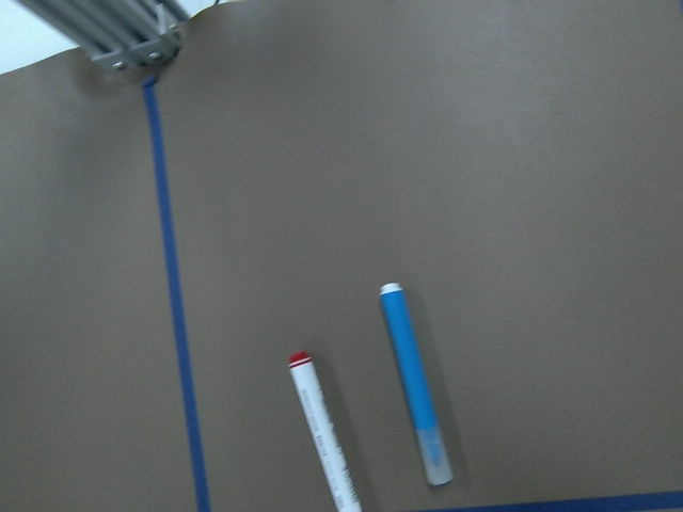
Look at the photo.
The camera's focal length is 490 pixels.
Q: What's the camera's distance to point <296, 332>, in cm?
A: 35.7 cm
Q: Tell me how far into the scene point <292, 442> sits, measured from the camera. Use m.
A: 0.347 m
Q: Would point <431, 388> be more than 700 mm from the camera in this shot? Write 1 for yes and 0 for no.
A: 0
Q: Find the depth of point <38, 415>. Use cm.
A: 39.1 cm
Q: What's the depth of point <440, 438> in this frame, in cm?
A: 32.2 cm
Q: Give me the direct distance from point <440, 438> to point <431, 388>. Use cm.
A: 3.2 cm
